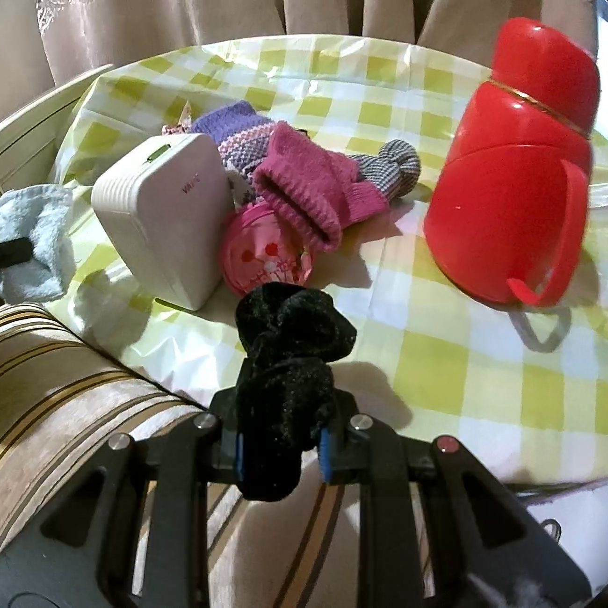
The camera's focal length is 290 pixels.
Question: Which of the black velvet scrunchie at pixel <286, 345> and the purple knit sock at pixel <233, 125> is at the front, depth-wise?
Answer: The black velvet scrunchie is closest.

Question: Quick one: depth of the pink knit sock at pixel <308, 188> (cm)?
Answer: The pink knit sock at pixel <308, 188> sits about 19.1cm away.

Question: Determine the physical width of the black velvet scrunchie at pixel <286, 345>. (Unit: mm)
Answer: Just about 32mm.

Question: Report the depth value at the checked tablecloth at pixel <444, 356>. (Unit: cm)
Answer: Its depth is about 18.4cm.

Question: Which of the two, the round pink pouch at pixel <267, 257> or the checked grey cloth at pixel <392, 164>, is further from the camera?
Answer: It would be the checked grey cloth.

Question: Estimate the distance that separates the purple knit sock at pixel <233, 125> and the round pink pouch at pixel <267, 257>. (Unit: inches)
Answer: 4.5in or so.

